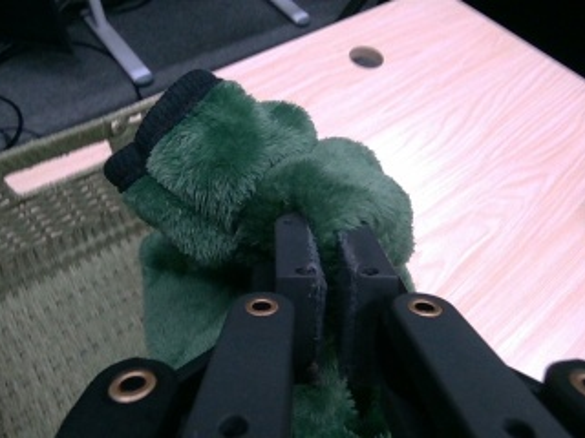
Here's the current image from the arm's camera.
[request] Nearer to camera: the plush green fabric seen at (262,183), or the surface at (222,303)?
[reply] plush green fabric seen at (262,183)
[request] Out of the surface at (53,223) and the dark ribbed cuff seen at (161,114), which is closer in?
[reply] dark ribbed cuff seen at (161,114)
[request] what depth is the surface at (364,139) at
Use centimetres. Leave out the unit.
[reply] 48.5
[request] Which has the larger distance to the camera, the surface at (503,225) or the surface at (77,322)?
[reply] surface at (503,225)
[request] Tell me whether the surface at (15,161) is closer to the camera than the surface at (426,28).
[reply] Yep.
